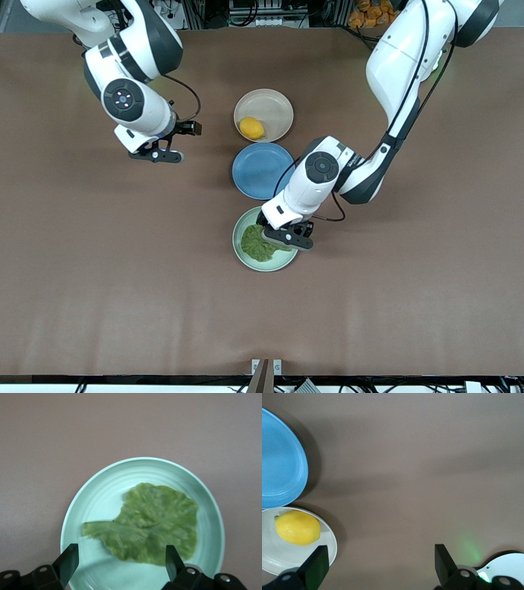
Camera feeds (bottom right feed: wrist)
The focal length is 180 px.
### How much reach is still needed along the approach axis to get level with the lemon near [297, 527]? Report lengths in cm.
The remaining forward travel before the fingers are even with the lemon near [297, 527] is 17.2 cm.

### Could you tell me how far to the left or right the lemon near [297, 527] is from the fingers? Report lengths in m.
The lateral offset of the lemon near [297, 527] from the gripper fingertips is 0.170 m to the left.

